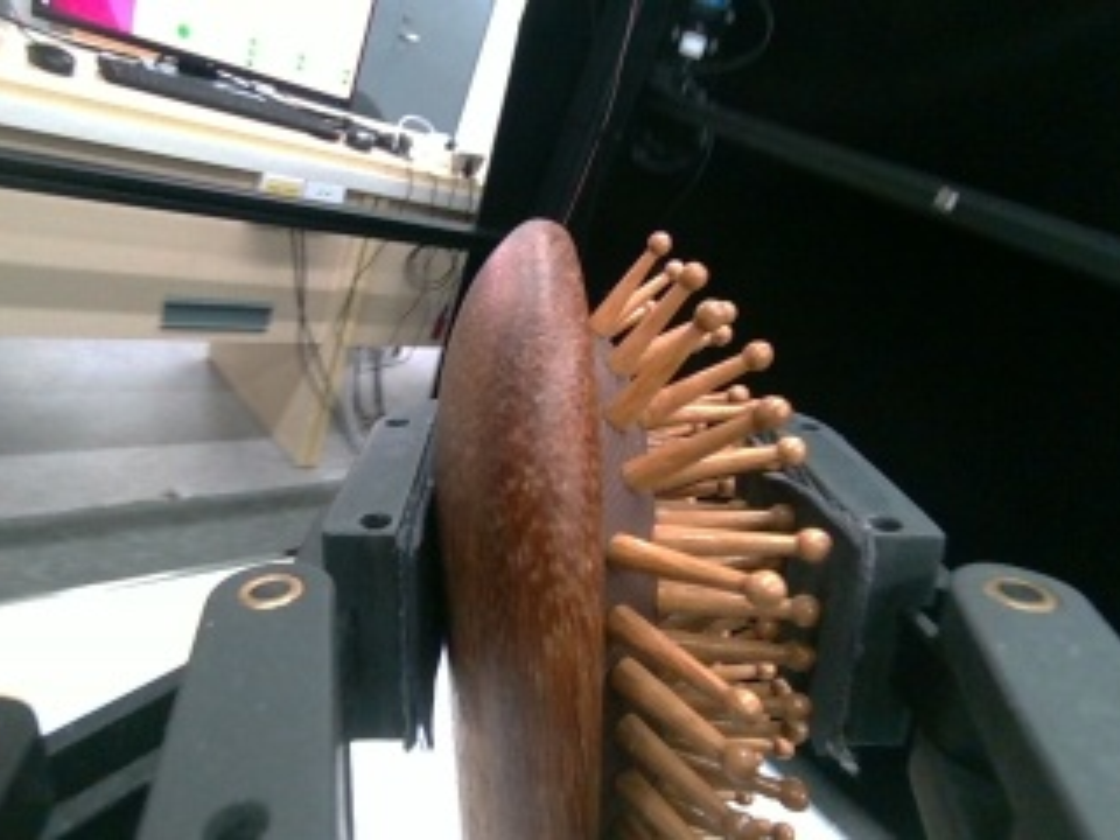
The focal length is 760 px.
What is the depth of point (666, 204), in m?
1.452
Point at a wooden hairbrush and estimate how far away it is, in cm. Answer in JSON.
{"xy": [631, 621], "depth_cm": 8.5}
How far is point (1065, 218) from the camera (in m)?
0.941
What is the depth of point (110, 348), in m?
1.959
